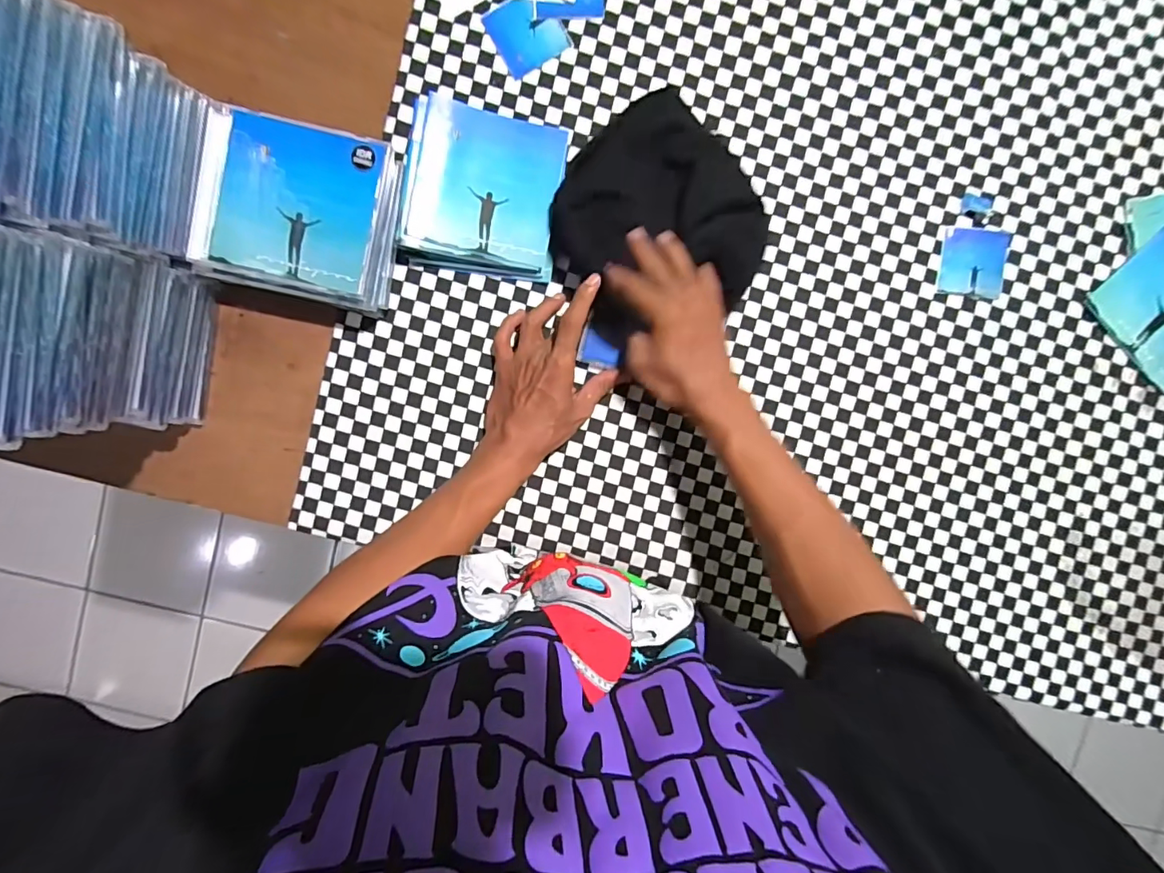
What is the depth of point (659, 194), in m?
0.422
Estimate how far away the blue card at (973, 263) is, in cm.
46.2
